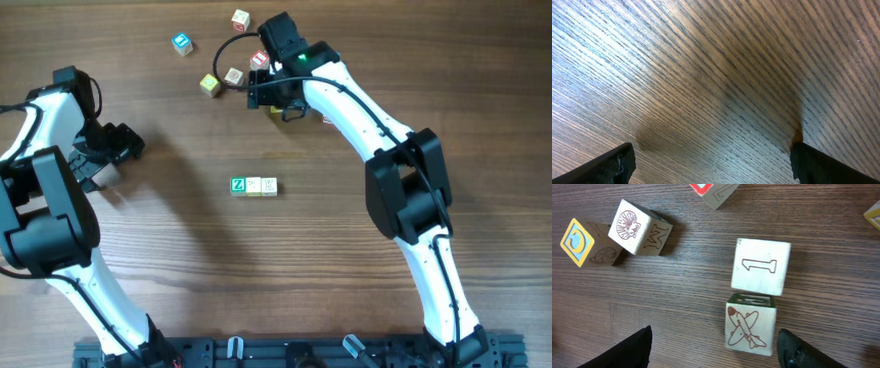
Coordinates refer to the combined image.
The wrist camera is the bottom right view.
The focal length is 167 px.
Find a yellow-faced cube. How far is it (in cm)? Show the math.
Pixel: (580, 242)
Edges: (580, 267), (602, 223)
Span in pixels = √((602 − 580)² + (267 − 223)²) = 49 px
Actual span ≈ 4.1 cm
Depth = focal length × actual span / span in pixels = 167 × 4.1 / 49 = 14.0 cm
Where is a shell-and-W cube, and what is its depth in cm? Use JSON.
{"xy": [639, 227], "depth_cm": 11.5}
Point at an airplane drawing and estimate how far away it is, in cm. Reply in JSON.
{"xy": [744, 325], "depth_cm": 9.9}
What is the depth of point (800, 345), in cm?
7.1
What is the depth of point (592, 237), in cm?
12.8
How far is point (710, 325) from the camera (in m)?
0.14
